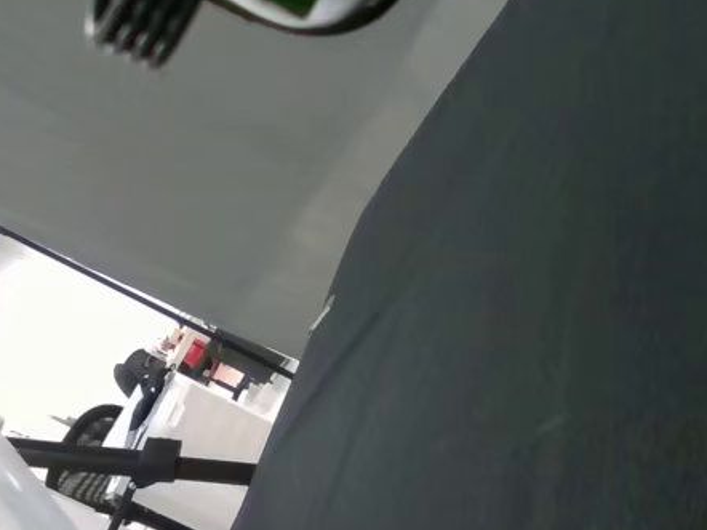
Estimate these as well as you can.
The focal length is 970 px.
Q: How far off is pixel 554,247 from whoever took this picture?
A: 0.386 m
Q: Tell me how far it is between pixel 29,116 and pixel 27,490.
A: 2.263 m
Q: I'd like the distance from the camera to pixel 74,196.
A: 2.477 m
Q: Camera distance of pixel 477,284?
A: 0.463 m
